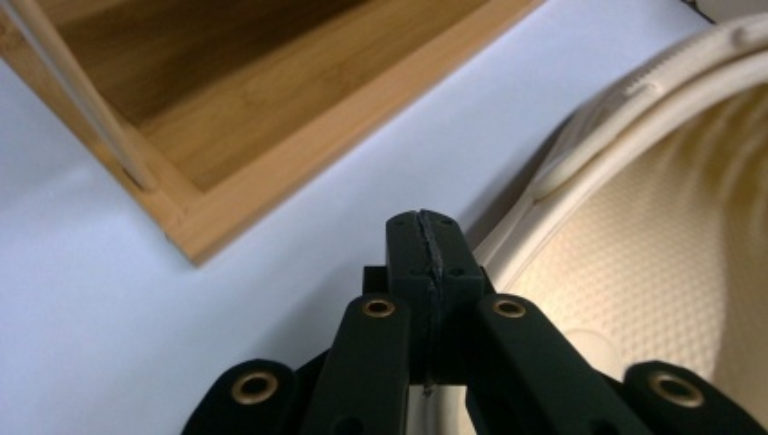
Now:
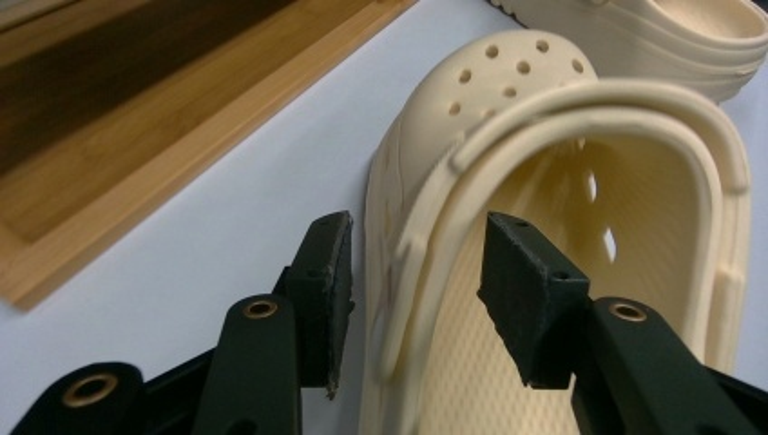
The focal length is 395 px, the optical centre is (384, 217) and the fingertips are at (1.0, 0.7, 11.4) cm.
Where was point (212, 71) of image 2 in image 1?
[372, 24]
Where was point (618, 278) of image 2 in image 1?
out of view
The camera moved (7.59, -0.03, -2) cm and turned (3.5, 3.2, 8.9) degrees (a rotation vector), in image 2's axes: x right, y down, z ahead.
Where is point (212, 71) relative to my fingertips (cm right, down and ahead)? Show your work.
Match in image 1: (372, 24)
Lens distortion: small
Without the rotation = (372, 24) rotated by (-3.5, -3.2, -8.9) degrees = (323, 58)
Disparity in x = 323 − 212 = 111 px
Pixels from centre = 323 − 384 = -61 px
Depth = (focal length × move right − pixels from centre × move ahead) / disparity = (395 × 7.59 − (-61) × (-2)) / 111 = (2998.05 − 122) / 111 = 2876.05 / 111 = 25.9 cm
Right of the camera = (x − centre x) × depth / focal length = (212 − 384) × 25.9 / 395 = -11.3 cm
Down from the camera = (y − centre y) × depth / focal length = (71 − 217) × 25.9 / 395 = -9.6 cm
Offset = (right, down, depth) − fingertips = (-11.3, -9.6, 25.9) − (1.0, 0.7, 11.4) = (-12.3, -10.3, 14.5) cm
Between the fingers? no
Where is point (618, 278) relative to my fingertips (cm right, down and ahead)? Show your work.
Match in image 1: out of view, so can't triangulate
Depth ≈ 16.2 cm
Right of the camera = (x − centre x) × depth / focal length = (618 − 384) × 16.2 / 395 = 9.6 cm
Down from the camera = (y − centre y) × depth / focal length = (278 − 217) × 16.2 / 395 = 2.5 cm
Offset = (right, down, depth) − fingertips = (9.6, 2.5, 16.2) − (1.0, 0.7, 11.4) = (8.6, 1.8, 4.8) cm
Between the fingers? no
